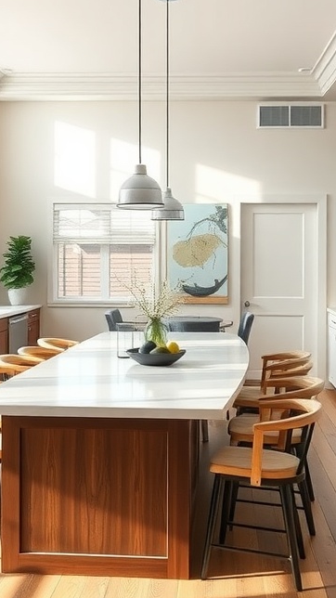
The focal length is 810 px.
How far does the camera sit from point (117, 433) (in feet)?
11.3

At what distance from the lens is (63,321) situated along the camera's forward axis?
900 cm

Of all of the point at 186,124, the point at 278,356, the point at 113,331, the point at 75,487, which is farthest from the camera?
the point at 186,124

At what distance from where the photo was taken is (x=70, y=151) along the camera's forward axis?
8.88 m

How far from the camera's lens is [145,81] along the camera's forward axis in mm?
8454

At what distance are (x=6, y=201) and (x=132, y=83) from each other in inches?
75.4

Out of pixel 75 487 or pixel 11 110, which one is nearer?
pixel 75 487

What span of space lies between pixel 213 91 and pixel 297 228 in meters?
1.73

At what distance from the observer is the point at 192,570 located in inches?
138

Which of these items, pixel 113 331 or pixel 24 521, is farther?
pixel 113 331

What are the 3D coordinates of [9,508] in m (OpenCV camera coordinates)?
(-0.68, 0.89, 3.45)

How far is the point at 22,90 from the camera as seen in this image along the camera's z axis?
8.54 meters

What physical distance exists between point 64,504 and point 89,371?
1.02m

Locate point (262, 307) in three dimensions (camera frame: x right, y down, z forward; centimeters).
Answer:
(102, 10, 889)

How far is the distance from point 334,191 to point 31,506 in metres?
6.16

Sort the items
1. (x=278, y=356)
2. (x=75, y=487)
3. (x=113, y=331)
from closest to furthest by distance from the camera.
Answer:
1. (x=75, y=487)
2. (x=278, y=356)
3. (x=113, y=331)

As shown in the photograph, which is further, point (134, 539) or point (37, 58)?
point (37, 58)

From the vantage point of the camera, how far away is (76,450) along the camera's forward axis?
346cm

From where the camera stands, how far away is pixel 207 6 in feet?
20.1

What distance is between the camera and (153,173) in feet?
29.0

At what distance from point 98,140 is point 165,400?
19.1 feet

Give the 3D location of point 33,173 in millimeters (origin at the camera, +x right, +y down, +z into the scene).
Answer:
(-1489, -1397, 8953)

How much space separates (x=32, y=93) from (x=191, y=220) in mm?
2171
